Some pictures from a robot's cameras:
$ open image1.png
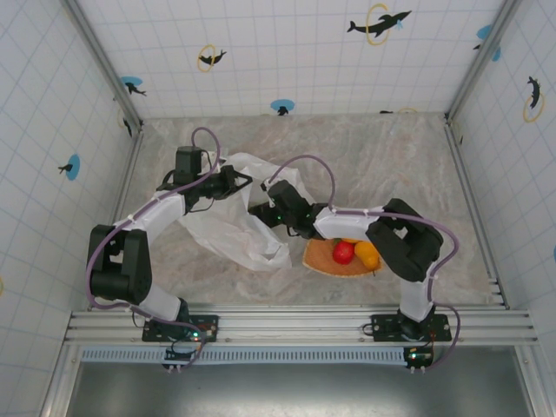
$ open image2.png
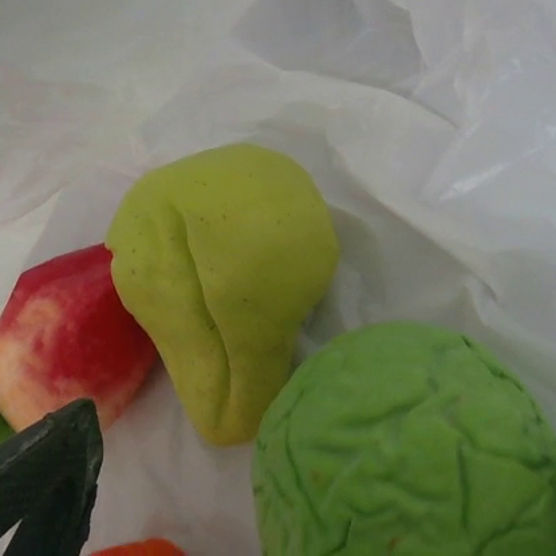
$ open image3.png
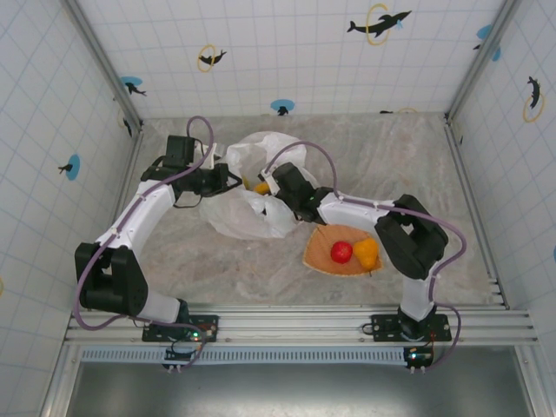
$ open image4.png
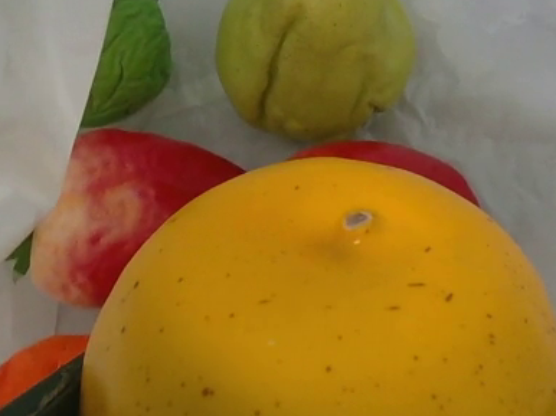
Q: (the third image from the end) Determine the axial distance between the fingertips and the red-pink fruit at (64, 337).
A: 5.2 centimetres
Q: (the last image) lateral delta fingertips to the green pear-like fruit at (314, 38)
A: 0.5 centimetres to the left
